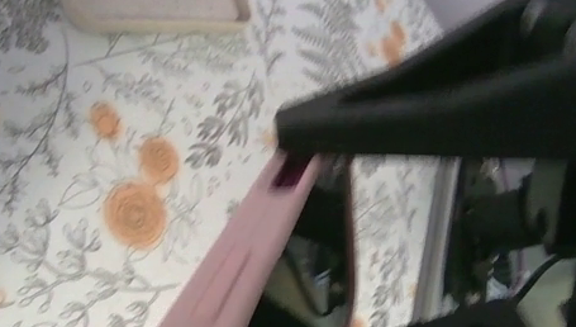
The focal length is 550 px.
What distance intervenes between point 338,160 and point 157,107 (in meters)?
0.23

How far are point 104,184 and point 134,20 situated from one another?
112 millimetres

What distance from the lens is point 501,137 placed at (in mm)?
103

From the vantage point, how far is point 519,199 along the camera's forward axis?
556mm

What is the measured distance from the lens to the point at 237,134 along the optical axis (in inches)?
15.16

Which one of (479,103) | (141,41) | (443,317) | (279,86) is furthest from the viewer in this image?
(279,86)

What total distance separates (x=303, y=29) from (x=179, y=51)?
0.15m

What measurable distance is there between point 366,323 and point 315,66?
221 millimetres

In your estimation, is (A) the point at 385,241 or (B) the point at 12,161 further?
(A) the point at 385,241

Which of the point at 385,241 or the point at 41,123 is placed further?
the point at 385,241

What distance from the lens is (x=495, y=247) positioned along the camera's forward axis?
57.3 cm

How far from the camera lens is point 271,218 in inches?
3.73

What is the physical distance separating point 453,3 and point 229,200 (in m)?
0.53

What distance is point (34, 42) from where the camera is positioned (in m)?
0.29

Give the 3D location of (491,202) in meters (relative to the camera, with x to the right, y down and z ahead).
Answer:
(0.211, 0.041, 0.578)

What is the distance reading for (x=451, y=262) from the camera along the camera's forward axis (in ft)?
1.79

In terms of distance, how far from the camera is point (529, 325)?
0.17 m

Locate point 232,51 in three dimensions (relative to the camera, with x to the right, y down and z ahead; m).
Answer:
(-0.041, -0.081, 0.410)

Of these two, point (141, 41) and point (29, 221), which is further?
point (141, 41)

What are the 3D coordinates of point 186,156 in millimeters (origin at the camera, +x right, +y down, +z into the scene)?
(-64, -4, 344)

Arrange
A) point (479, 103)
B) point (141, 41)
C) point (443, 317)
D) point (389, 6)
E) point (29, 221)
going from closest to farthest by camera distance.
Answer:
point (479, 103), point (443, 317), point (29, 221), point (141, 41), point (389, 6)

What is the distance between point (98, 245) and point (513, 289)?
0.51 m

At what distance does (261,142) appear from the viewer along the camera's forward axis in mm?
402
